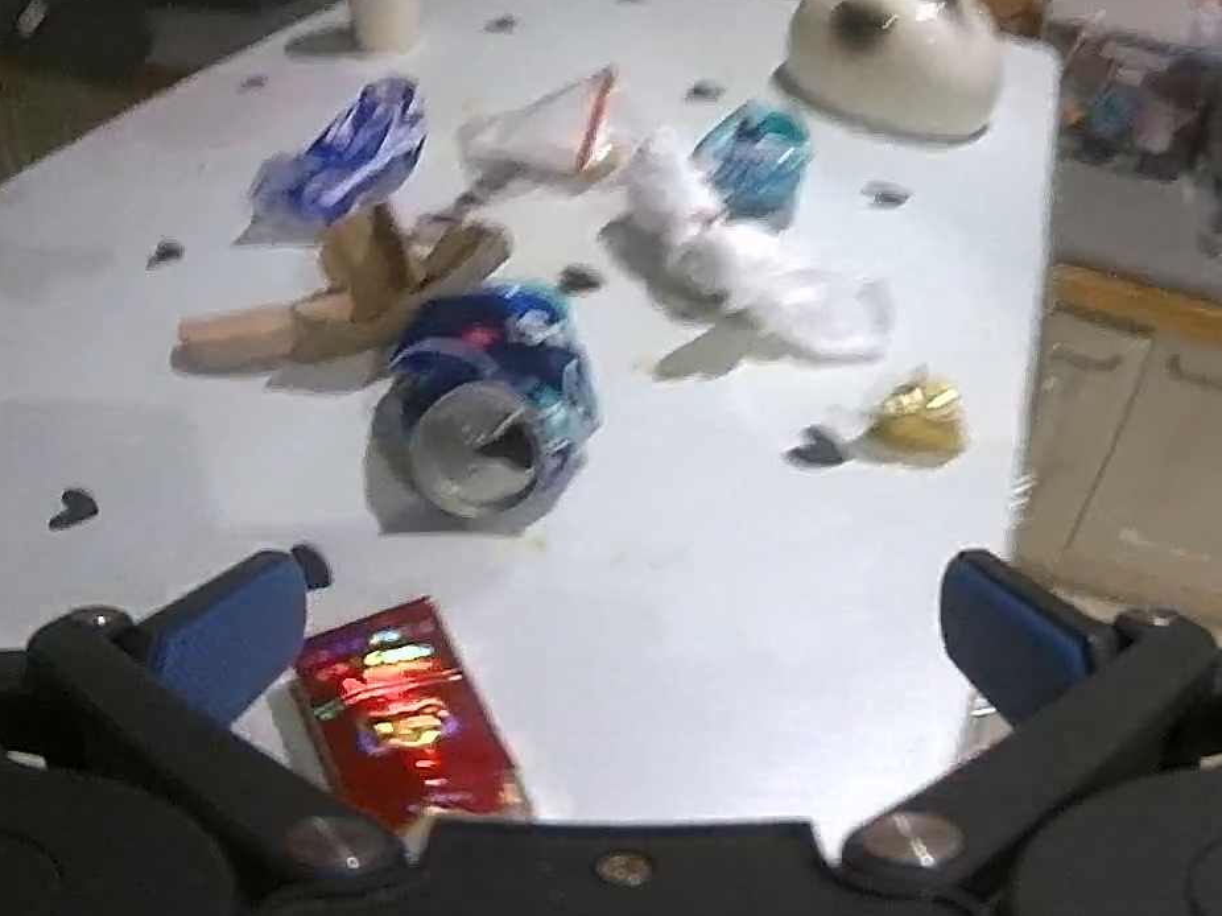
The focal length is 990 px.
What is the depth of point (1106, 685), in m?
0.074
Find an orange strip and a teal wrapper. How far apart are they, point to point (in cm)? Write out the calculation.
Orange strip: at (597, 123), depth ≈ 60.8 cm
Teal wrapper: at (755, 155), depth ≈ 56.1 cm
Offset in the image plane ≈ 9.7 cm
Depth offset = 60.8 - 56.1 = 4.7 cm
Total distance = sqrt(offset in the image plane^2 + depth offset^2) = sqrt(9.7^2 + 4.7^2) = 10.8 cm
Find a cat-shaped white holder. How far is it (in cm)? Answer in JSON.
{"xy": [894, 53], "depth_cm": 66.9}
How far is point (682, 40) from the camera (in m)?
0.860
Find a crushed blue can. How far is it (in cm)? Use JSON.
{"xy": [491, 386], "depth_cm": 36.8}
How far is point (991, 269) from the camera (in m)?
0.554
